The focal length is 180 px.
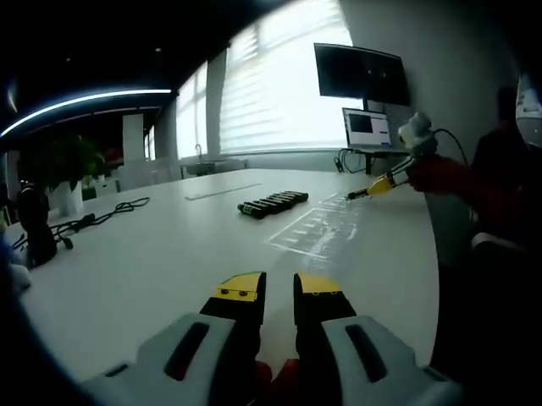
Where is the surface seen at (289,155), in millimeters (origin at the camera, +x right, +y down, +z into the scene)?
(128, -444, 1727)

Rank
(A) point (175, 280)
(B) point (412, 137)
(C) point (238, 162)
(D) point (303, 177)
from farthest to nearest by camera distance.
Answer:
1. (C) point (238, 162)
2. (D) point (303, 177)
3. (B) point (412, 137)
4. (A) point (175, 280)

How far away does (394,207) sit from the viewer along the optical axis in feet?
1.15

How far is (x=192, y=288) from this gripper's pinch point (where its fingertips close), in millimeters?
86

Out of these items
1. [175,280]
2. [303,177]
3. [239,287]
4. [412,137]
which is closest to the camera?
[239,287]

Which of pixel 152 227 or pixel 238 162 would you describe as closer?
pixel 152 227

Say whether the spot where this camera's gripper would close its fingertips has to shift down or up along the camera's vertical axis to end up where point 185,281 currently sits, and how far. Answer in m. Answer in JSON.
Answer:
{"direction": "down", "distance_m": 0.032}

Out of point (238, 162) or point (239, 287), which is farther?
point (238, 162)

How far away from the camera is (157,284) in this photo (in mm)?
137

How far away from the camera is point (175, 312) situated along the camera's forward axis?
0.347 feet

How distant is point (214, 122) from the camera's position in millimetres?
2479

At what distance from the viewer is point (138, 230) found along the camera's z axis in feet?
0.91

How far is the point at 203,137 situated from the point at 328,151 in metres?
2.25

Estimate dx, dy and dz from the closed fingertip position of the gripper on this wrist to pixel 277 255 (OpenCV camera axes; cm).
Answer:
(0.4, 1.6, 7.9)

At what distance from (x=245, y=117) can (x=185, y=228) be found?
2.04 meters

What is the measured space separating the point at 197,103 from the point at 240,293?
3594mm

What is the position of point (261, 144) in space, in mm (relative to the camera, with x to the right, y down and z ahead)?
(-169, -628, 1936)

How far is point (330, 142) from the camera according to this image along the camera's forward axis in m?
1.41

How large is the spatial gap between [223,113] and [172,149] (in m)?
2.40

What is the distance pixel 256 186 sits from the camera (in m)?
0.69

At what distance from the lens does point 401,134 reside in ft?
0.89

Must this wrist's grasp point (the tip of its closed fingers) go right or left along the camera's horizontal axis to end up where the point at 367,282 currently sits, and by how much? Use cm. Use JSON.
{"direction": "right", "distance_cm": 8.7}

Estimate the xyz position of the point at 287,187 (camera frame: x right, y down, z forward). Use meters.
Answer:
(0.040, -0.045, 0.629)

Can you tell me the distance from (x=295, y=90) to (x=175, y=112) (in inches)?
138.94

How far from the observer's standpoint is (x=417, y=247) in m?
0.17

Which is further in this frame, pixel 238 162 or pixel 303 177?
pixel 238 162

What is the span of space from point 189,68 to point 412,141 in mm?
4492
